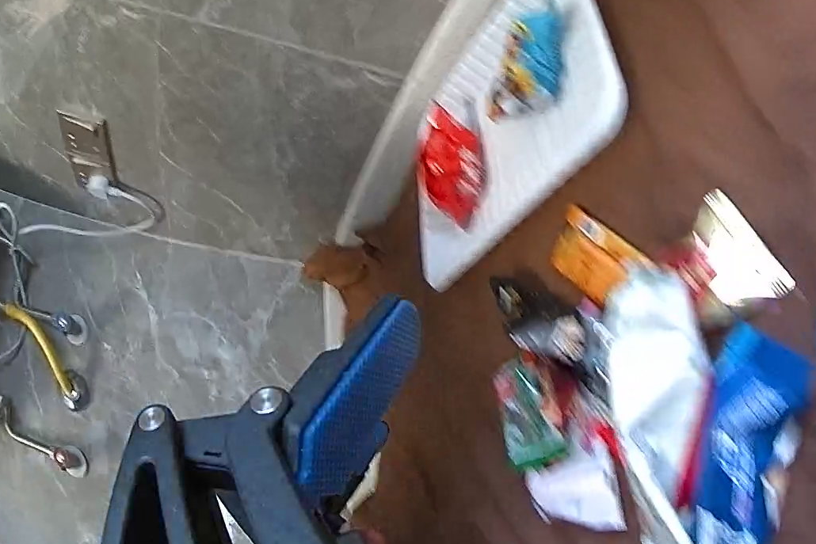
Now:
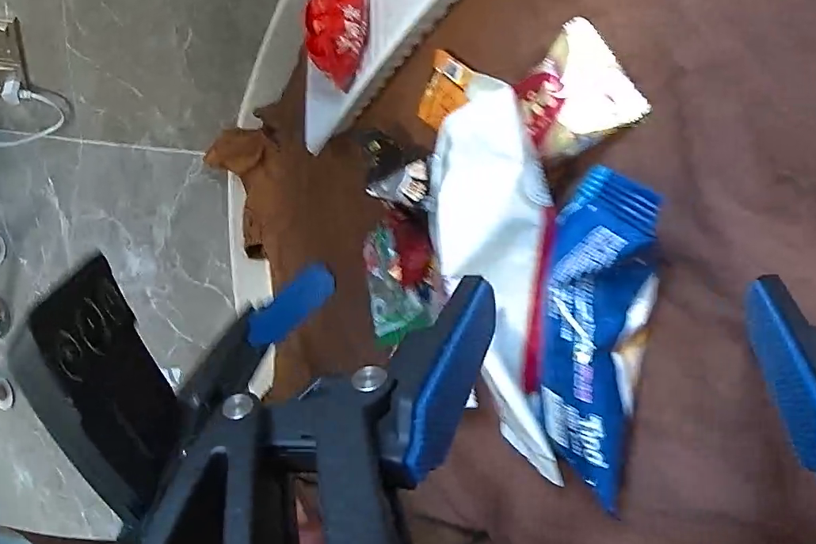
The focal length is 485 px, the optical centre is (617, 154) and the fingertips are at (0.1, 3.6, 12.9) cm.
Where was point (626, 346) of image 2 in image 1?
[774, 474]
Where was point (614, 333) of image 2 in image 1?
[763, 464]
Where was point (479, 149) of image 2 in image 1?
[653, 325]
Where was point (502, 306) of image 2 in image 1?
[663, 448]
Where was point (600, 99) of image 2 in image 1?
[750, 274]
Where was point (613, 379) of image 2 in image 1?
[763, 502]
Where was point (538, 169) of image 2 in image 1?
[702, 340]
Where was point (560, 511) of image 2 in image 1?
out of view
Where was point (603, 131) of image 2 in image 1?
[752, 302]
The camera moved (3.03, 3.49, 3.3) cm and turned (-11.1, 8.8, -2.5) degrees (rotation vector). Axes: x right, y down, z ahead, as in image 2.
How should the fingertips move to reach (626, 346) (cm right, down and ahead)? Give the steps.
Same point in image 1: (774, 474)
Lens distortion: too large to triangulate
Depth ≈ 16.5 cm
Right of the camera ≈ 0.3 cm
Down from the camera ≈ 6.9 cm
Offset = (right, down, depth) − fingertips = (0.3, 6.9, 16.5) − (0.1, 3.6, 12.9) = (0.2, 3.3, 3.6) cm
Would the fingertips close on that exact spot? no
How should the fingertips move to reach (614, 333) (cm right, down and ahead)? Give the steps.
Same point in image 1: (763, 464)
Lens distortion: too large to triangulate
Depth ≈ 16.1 cm
Right of the camera ≈ -0.1 cm
Down from the camera ≈ 6.2 cm
Offset = (right, down, depth) − fingertips = (-0.1, 6.2, 16.1) − (0.1, 3.6, 12.9) = (-0.2, 2.6, 3.2) cm
Would the fingertips close on that exact spot? no
